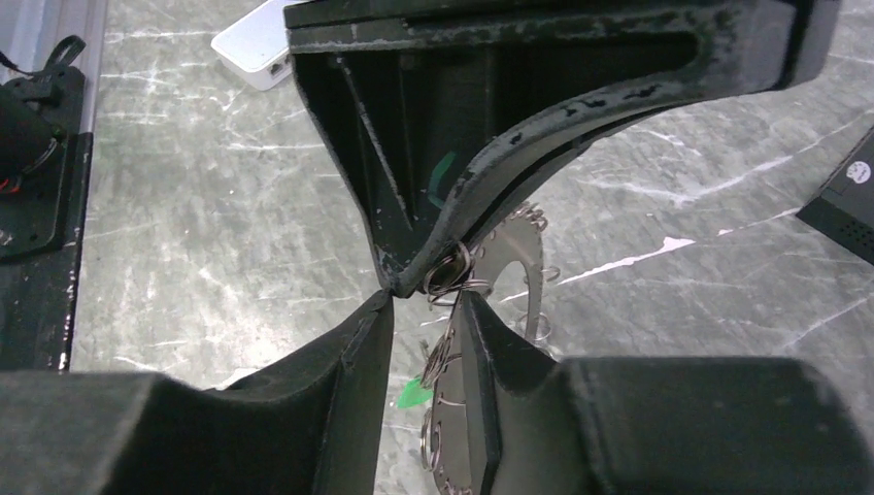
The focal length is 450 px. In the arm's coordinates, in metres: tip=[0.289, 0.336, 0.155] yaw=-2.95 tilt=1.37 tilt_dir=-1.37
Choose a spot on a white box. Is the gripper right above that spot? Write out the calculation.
White box: at (249, 45)
Where the gripper would land: (427, 301)
Error right in the image ≈ -0.178 m
Error up in the image ≈ 0.293 m
Image right, in the arm's axes = (cos(yaw), sin(yaw)) = (cos(-2.95), sin(-2.95)) = (-0.982, -0.190)
Image up, in the arm's axes = (-sin(yaw), cos(yaw)) = (0.190, -0.982)
Move = error right · image right + error up · image up = -0.178 · (-0.982, -0.190) + 0.293 · (0.190, -0.982) = (0.230, -0.254) m
Goal = tip + move = (0.289, 0.336) + (0.230, -0.254) = (0.519, 0.082) m
Length of the move = √(0.230² + (-0.254)²) = 0.343 m
Lined up (within 0.02 m)? 0.343 ≥ 0.02, so no
